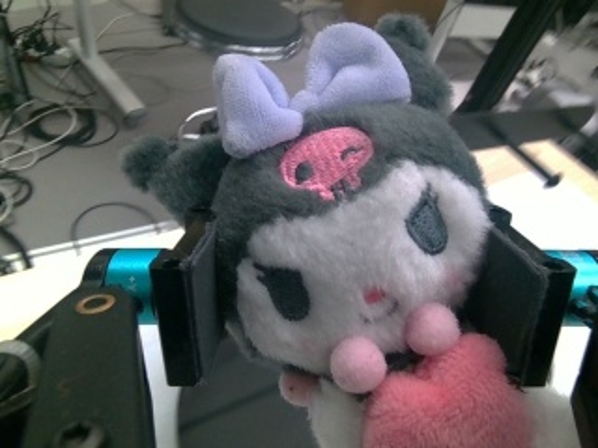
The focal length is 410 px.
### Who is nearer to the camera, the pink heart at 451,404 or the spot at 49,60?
The pink heart at 451,404.

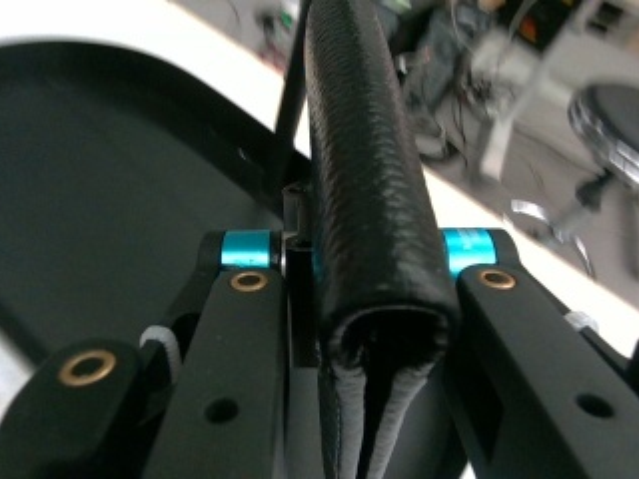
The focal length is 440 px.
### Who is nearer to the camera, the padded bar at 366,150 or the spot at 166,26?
The padded bar at 366,150.

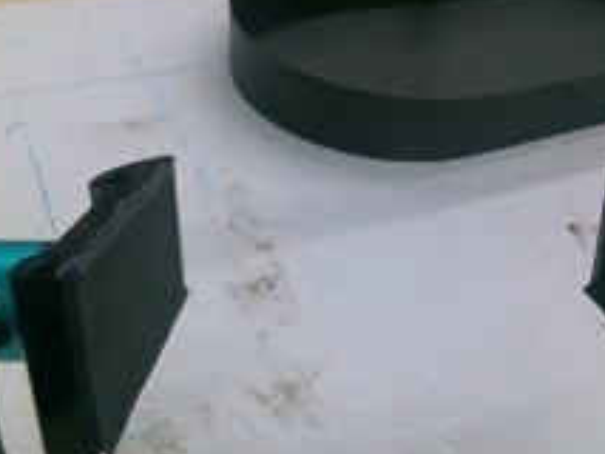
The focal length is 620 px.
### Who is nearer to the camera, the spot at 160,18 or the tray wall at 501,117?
The tray wall at 501,117.

